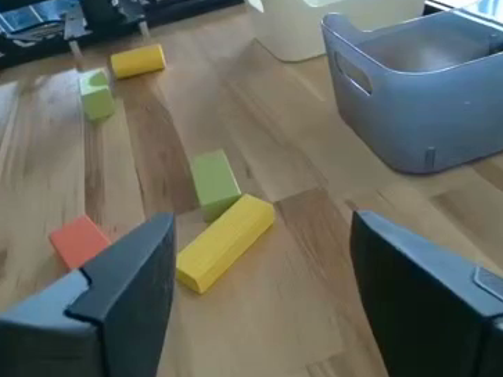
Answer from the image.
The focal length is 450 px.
With x increasing toward the image's left edge, which of the yellow block at [232, 234] or the red block at [81, 241] has the smaller x?
Answer: the yellow block
To decrease the gap between the red block at [81, 241] and the yellow block at [232, 234] by moving only the red block at [81, 241], do I sweep it right or left in the image?
Answer: right
